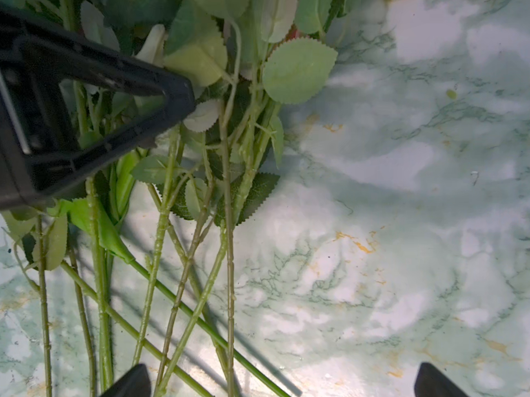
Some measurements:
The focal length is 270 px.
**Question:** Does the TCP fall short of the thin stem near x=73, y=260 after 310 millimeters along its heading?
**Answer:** No

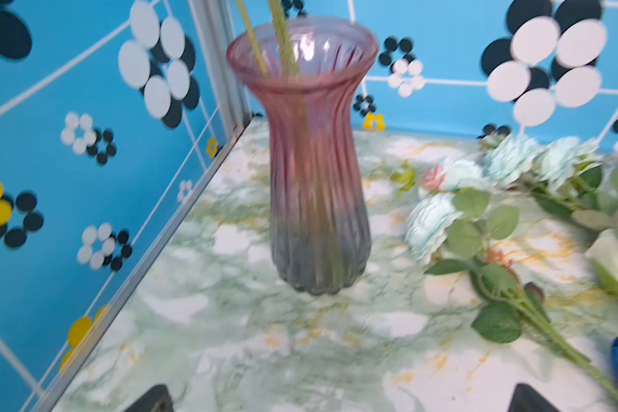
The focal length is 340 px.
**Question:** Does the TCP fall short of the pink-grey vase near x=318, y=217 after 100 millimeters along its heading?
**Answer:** Yes

